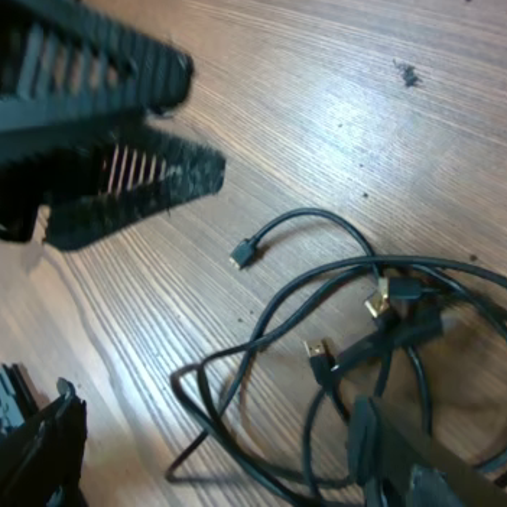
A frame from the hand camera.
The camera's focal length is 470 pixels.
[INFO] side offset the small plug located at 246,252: Right by 0.7 inches.
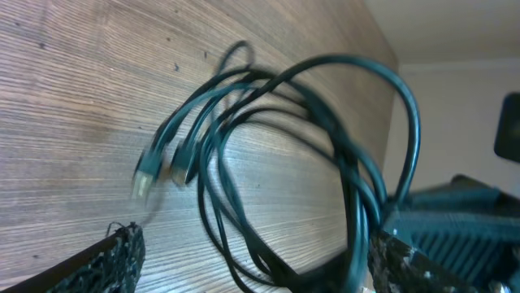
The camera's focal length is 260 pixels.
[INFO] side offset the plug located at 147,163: Left by 4.3 inches.
